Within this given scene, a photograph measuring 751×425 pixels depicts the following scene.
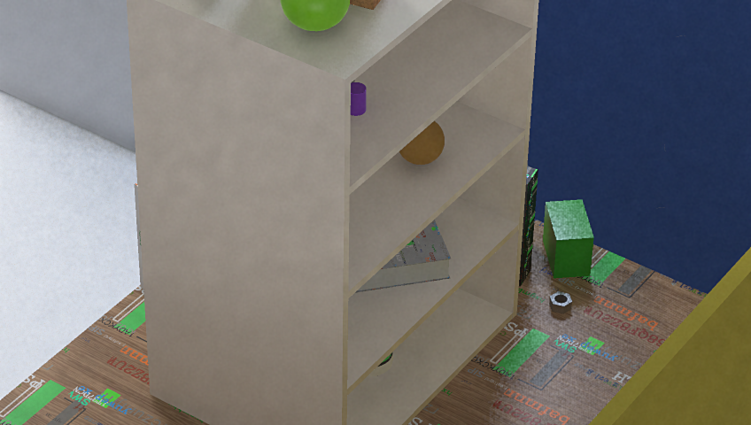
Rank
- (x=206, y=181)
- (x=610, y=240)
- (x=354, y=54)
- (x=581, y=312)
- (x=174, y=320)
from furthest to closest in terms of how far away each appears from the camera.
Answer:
(x=610, y=240) > (x=581, y=312) > (x=174, y=320) > (x=206, y=181) > (x=354, y=54)

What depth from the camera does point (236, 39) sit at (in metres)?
2.48

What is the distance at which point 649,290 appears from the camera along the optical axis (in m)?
3.08

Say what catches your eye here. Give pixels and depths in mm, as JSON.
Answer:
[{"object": "ball", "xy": [425, 145], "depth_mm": 2748}, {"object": "cylinder", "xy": [358, 98], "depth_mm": 2599}]

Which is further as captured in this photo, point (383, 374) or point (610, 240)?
point (610, 240)

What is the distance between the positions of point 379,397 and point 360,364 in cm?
17.8

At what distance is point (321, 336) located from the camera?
2.65 metres

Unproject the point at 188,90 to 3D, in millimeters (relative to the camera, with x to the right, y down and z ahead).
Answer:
(-203, -132, 2569)

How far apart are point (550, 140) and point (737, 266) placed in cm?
98.9

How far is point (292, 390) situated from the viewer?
2.74m

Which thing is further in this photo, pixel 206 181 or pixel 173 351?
pixel 173 351

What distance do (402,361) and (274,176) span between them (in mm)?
473

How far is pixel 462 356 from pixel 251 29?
650mm

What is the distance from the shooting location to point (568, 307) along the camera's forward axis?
304.0 cm

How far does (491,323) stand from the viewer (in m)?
3.01

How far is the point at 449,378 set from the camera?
2.93 m

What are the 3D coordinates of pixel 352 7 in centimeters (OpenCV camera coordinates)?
(-2.5, -21.8, 251.9)

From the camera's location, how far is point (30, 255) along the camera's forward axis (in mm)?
4292
